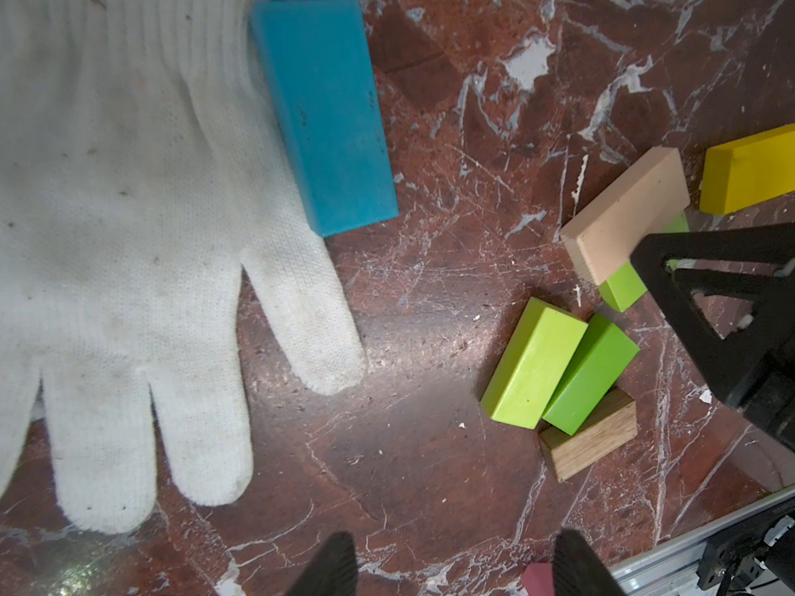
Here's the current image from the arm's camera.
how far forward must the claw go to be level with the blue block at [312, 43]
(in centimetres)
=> About 7.2 centimetres.
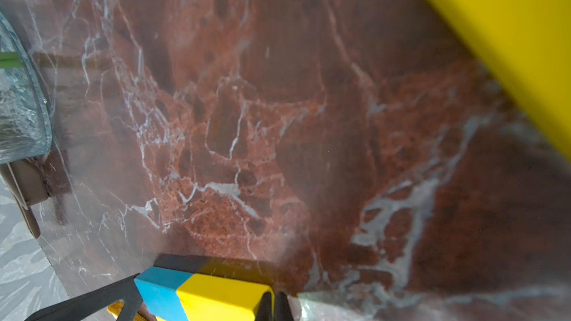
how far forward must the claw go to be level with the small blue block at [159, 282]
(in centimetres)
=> About 3.7 centimetres.
